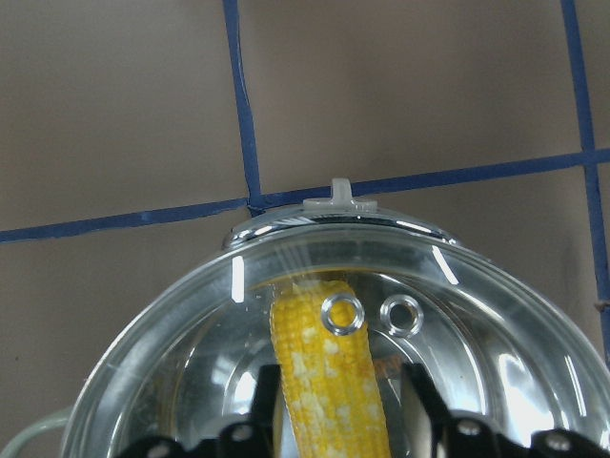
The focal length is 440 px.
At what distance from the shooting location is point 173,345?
195 mm

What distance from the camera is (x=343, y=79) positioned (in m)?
0.312

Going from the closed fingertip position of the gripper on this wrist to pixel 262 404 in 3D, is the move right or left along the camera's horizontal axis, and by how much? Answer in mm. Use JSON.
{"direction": "left", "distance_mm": 25}

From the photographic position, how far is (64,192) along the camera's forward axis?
0.310m

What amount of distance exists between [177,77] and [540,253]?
0.284 m

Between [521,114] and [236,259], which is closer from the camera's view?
[236,259]

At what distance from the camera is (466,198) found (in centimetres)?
31.3

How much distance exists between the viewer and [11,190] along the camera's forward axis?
31.0cm

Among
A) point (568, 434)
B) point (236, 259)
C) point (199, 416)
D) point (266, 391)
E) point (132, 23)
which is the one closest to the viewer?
point (568, 434)

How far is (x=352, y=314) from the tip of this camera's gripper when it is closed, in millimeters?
65

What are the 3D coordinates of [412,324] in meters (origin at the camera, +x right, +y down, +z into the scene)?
(0.062, 0.057, 0.263)

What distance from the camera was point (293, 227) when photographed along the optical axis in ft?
0.631

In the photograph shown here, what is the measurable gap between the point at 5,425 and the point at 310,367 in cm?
24.5

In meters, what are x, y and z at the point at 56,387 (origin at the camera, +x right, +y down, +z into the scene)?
(-0.177, 0.112, 0.312)

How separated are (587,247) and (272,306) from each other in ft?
0.766

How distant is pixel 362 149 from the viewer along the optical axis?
0.312m

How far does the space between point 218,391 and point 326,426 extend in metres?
0.075

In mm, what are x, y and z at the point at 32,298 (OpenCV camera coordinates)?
(-193, 49, 311)

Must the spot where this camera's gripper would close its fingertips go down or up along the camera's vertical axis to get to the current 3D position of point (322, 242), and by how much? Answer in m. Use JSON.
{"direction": "up", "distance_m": 0.052}

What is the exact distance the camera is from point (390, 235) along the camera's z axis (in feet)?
0.615

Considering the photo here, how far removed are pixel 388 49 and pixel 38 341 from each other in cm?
32.1

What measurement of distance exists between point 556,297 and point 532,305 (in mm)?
151

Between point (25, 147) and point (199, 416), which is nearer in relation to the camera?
point (199, 416)

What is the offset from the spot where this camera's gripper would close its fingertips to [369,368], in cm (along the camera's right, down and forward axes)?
(2.0, 1.5, 6.9)

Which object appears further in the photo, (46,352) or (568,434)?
(46,352)

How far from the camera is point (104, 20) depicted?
309 millimetres

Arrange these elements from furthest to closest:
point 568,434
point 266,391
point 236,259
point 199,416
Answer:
point 199,416
point 236,259
point 266,391
point 568,434
